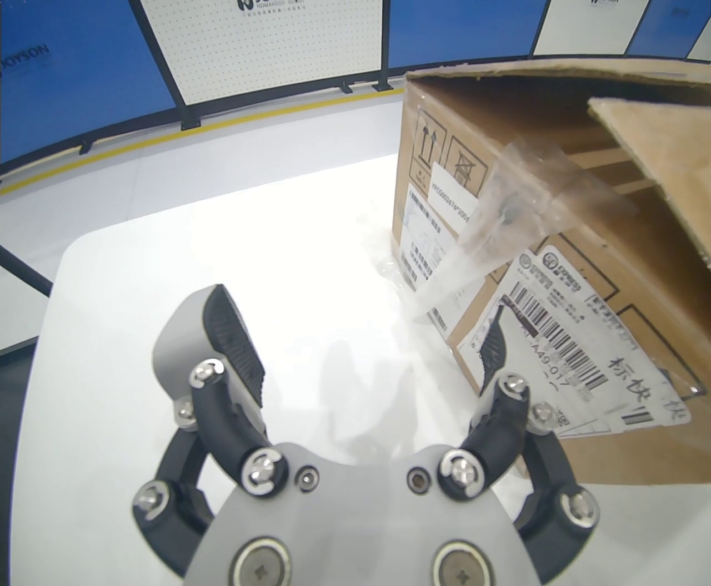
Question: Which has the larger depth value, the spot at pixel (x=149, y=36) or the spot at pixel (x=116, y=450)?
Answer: The spot at pixel (x=149, y=36)

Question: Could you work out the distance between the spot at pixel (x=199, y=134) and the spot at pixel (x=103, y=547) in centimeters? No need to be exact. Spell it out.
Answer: Two hundred twenty-four centimetres

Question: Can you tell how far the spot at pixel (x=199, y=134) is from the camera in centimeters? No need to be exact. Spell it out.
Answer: One hundred seventy-five centimetres

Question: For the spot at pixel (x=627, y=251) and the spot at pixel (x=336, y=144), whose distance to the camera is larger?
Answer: The spot at pixel (x=336, y=144)

